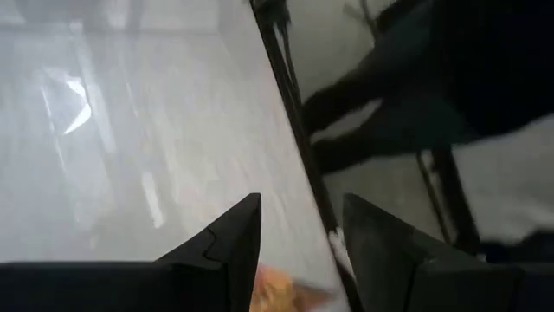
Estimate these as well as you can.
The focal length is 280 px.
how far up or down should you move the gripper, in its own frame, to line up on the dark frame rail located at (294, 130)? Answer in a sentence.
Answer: The gripper's vertical error to the dark frame rail located at (294, 130), expressed in its own frame, is 3.2 cm down.
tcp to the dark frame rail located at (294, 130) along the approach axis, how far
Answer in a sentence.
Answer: In the gripper's forward direction, the gap from the tips to the dark frame rail located at (294, 130) measures 24.8 cm.
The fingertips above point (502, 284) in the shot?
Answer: Yes.
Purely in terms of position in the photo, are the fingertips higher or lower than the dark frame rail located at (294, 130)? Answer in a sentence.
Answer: In the photo, the fingertips appear lower than the dark frame rail located at (294, 130).
